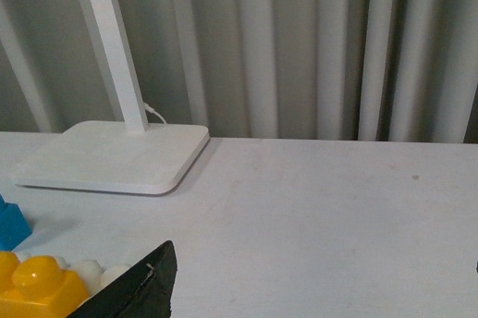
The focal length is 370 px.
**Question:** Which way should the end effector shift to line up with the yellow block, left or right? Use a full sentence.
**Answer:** Compared with the jaws, the yellow block is off to the left.

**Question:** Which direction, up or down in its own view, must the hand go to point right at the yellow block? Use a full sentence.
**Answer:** As shown by the wrist cam, the gripper reaches the yellow block in aim by moving down.

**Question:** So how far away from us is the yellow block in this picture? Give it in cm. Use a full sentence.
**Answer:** Along the camera's viewing axis, the yellow block is 22.6cm out.

